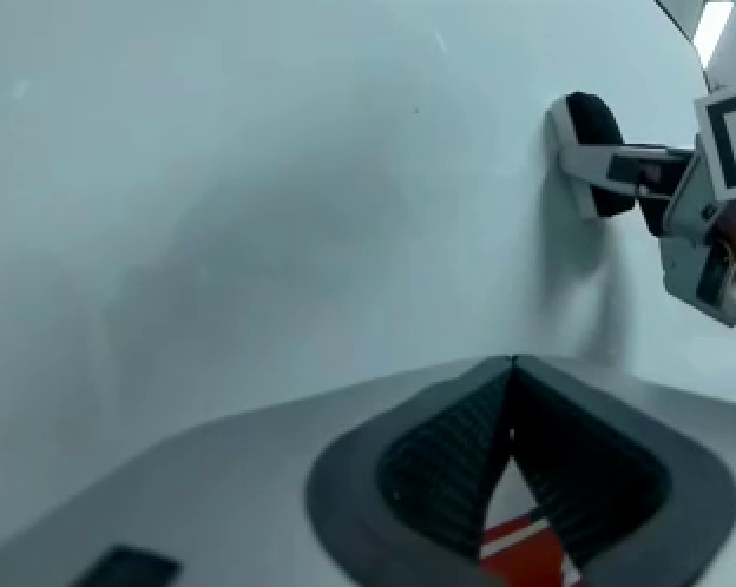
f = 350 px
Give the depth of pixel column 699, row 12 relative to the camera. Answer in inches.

54.8 inches.

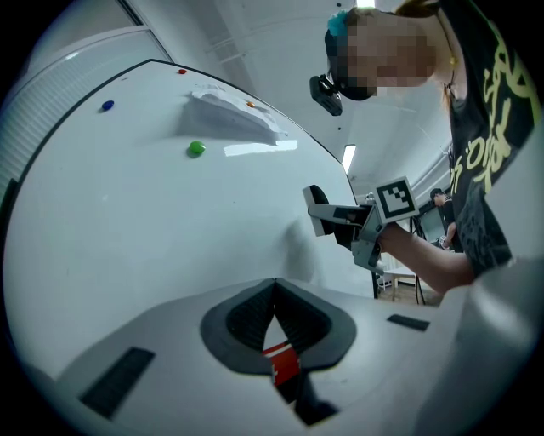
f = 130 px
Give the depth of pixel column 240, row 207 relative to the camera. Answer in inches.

8.8 inches.

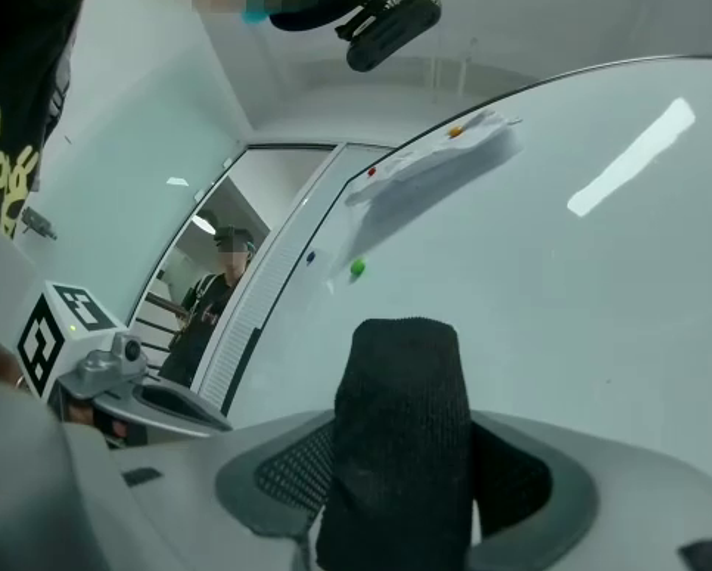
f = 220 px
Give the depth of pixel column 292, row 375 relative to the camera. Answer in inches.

13.2 inches.

